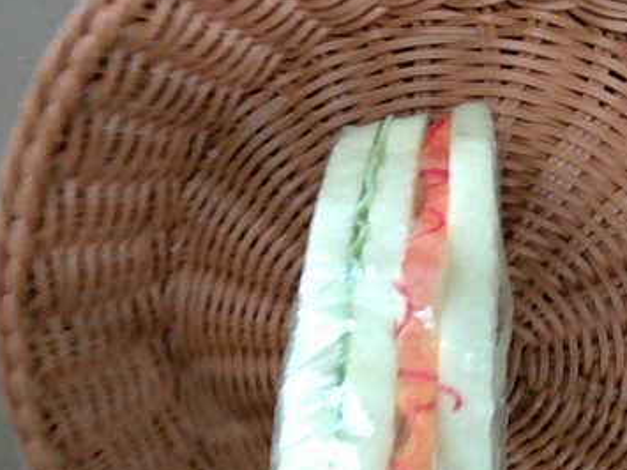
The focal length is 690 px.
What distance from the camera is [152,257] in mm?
250

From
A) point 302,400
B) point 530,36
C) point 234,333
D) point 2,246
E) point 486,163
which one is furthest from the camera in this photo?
point 234,333

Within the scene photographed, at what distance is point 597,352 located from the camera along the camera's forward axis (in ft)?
0.698

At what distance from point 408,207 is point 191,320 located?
0.114 meters

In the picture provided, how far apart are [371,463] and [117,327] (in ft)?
0.445

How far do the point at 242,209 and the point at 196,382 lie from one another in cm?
6.9

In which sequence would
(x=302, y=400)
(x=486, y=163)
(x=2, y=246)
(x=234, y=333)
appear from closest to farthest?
(x=302, y=400) → (x=486, y=163) → (x=2, y=246) → (x=234, y=333)

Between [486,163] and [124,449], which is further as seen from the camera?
[124,449]

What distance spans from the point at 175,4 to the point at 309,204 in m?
0.071

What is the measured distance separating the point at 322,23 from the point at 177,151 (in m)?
0.063

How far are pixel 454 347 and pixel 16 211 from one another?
0.141 metres

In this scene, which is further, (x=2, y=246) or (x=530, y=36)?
(x=2, y=246)

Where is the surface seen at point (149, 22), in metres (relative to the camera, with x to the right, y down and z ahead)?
(-0.043, -0.057, 0.200)

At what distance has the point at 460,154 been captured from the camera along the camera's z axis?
177mm

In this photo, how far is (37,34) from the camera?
269mm

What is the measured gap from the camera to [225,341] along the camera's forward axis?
25.2 cm

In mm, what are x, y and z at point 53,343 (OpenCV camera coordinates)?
(-84, 36, 237)

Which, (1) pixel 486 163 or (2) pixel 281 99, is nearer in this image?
(1) pixel 486 163

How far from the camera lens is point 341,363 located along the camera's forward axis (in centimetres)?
15.4

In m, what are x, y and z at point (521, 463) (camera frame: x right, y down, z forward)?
(0.073, 0.080, 0.228)

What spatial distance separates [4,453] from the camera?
0.312 m

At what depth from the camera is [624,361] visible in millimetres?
210

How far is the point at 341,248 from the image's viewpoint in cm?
17.3
